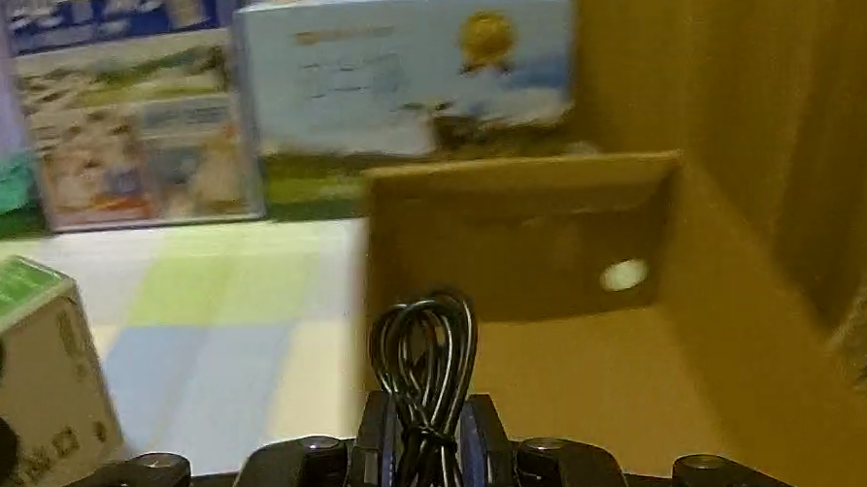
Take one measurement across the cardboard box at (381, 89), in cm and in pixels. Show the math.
Real size ≈ 26.9 cm
Edge pixels: (255, 108), (571, 61)
Size in the image = sqrt((571 - 255)^2 + (108 - 61)^2) = 319 px
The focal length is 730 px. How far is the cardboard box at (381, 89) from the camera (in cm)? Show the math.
Distance from the camera = focal length * real size / size in the image = 730 * 26.9 / 319 = 61.6 cm
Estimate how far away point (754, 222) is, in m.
0.86
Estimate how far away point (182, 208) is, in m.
0.65
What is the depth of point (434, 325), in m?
0.17
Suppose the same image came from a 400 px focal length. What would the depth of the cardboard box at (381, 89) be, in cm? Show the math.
Distance from the camera = focal length * real size / size in the image = 400 * 26.9 / 319 = 33.7 cm
